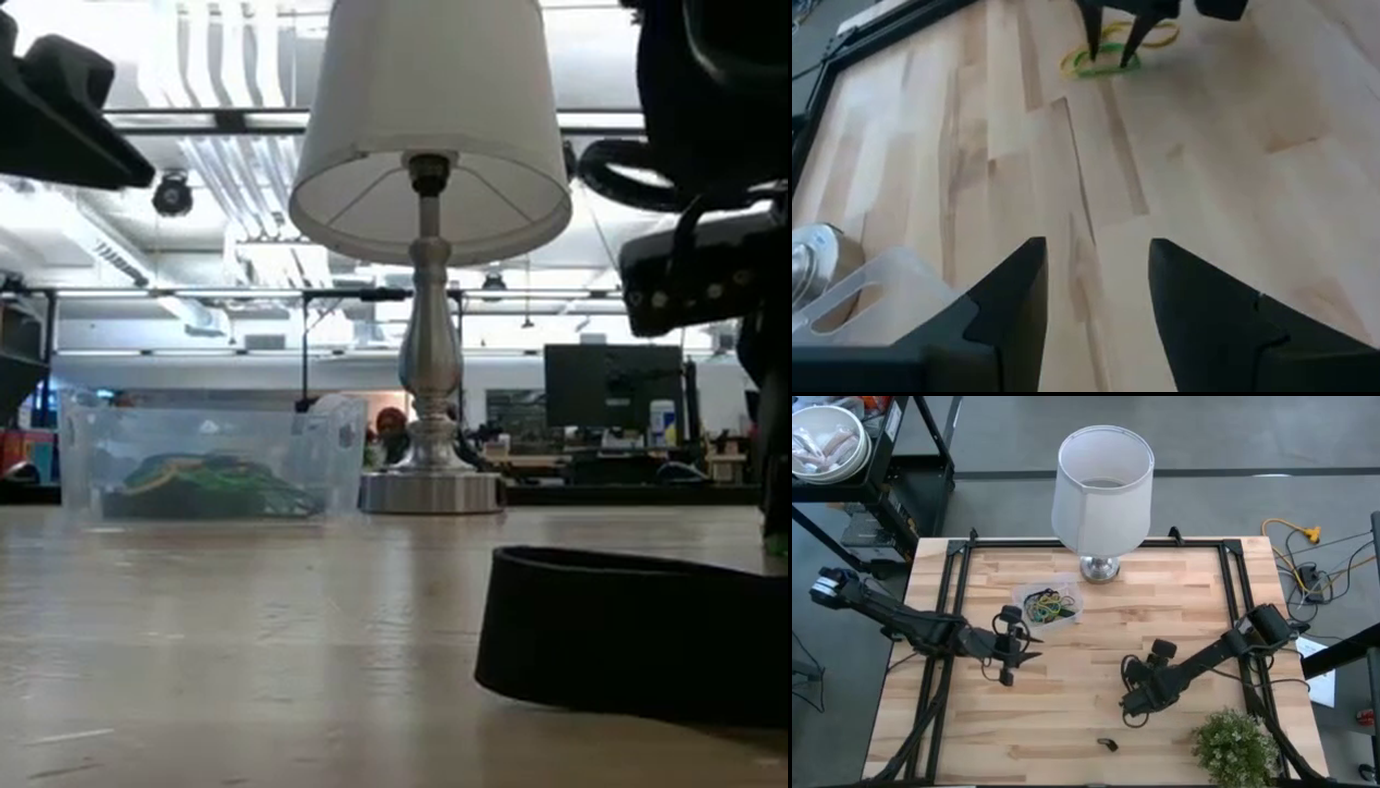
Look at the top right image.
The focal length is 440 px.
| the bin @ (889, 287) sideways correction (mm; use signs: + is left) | +158 |
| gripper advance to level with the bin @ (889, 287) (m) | 0.222 |
